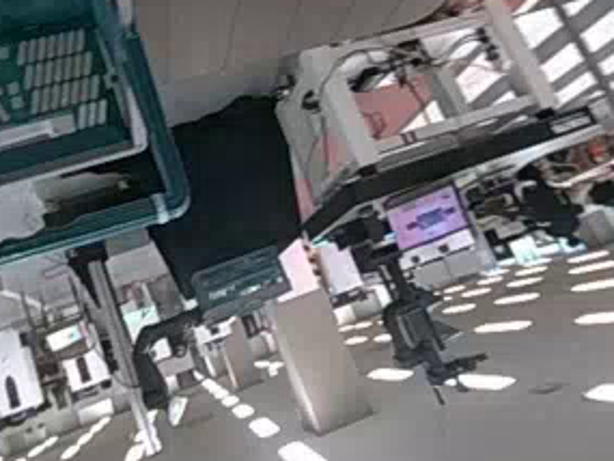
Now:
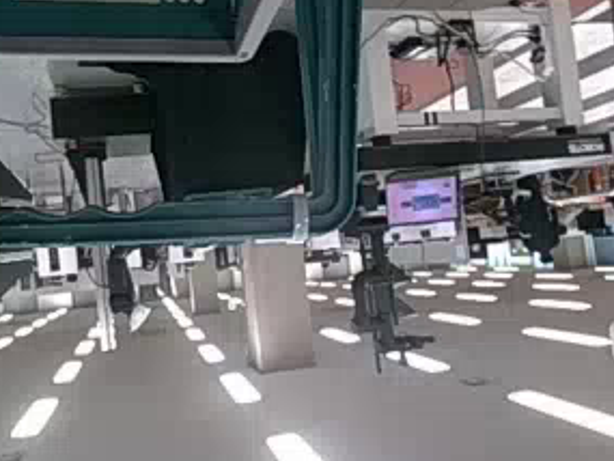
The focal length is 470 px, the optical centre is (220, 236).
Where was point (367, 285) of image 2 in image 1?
[399, 317]
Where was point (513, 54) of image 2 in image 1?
[469, 59]
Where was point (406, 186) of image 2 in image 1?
[405, 208]
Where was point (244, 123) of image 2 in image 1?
[232, 190]
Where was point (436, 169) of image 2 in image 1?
[429, 183]
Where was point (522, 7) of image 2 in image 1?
[461, 15]
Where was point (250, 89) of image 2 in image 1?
[229, 156]
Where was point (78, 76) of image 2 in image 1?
[68, 186]
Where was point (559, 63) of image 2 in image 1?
[515, 55]
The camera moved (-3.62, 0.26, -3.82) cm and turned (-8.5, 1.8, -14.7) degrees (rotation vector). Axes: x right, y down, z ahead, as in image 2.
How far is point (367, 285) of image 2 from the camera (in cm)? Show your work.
Match in image 1: (399, 317)
Lens distortion: small
Without the rotation = (399, 317) rotated by (8.5, -1.8, 14.7) degrees = (362, 286)
Parallax in x = 362 - 367 = -5 px, too small to triangulate
Estimated depth ≈ 223.8 cm
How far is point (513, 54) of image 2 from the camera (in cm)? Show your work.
Match in image 1: (469, 59)
Lens distortion: small
Without the rotation = (469, 59) rotated by (8.5, -1.8, 14.7) degrees = (511, 51)
Parallax in y = 51 - 54 = -3 px, too small to triangulate
Estimated depth ≈ 220.4 cm
